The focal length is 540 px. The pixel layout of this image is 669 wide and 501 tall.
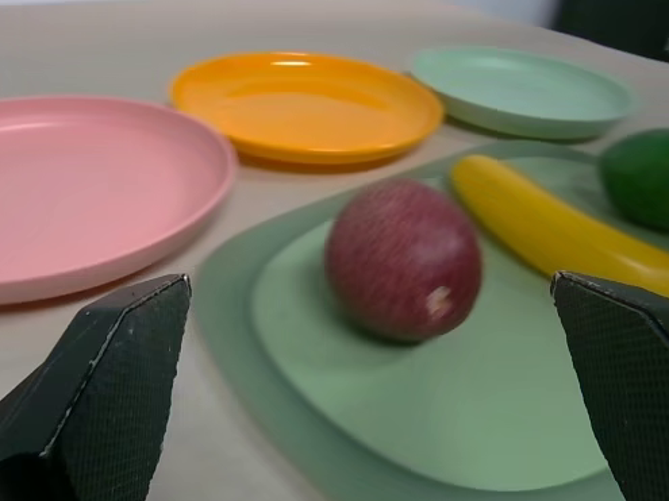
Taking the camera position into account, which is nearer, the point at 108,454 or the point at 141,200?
the point at 108,454

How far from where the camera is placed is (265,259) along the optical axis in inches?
9.45

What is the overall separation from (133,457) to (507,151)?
1.156ft

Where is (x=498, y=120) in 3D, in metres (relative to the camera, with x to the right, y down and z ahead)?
(0.121, -0.097, 0.397)

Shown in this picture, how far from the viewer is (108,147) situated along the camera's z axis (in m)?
0.316

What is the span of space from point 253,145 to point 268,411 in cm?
18.5

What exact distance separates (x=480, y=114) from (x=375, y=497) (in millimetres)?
320

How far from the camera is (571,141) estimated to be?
1.335 feet

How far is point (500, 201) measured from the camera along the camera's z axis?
271 mm

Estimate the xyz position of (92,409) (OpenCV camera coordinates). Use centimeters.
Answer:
(-2.9, 1.9, 6.4)

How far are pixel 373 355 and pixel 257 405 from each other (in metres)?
0.047

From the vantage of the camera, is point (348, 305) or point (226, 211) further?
point (226, 211)

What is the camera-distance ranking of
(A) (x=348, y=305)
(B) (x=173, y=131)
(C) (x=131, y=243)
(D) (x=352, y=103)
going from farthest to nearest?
(D) (x=352, y=103)
(B) (x=173, y=131)
(C) (x=131, y=243)
(A) (x=348, y=305)

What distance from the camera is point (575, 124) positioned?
1.283ft

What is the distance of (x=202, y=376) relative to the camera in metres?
0.184

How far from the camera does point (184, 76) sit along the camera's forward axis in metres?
0.384

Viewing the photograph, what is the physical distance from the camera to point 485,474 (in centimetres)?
15.9

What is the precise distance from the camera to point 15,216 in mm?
254

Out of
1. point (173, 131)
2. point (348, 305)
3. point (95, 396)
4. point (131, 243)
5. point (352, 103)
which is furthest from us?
point (352, 103)

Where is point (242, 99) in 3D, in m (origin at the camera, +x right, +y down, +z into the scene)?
(-0.070, -0.116, 0.405)

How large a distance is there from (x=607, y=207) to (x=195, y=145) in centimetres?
24.5

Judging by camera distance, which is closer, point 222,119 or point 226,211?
point 226,211

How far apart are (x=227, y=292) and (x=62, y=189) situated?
125 mm
